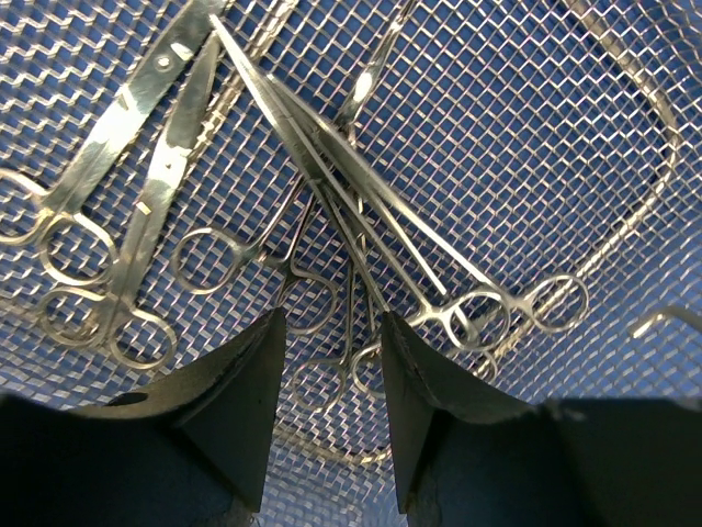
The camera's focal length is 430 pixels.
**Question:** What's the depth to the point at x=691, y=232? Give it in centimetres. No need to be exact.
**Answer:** 18 centimetres, roughly.

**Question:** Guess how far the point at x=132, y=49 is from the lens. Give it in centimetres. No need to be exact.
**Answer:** That's 13 centimetres.

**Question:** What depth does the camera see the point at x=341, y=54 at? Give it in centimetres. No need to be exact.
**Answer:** Around 14 centimetres.

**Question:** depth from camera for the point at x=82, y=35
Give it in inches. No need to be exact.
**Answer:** It's about 5 inches away.

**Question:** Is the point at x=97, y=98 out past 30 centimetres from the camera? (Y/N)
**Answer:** N

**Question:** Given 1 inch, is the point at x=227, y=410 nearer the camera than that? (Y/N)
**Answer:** N

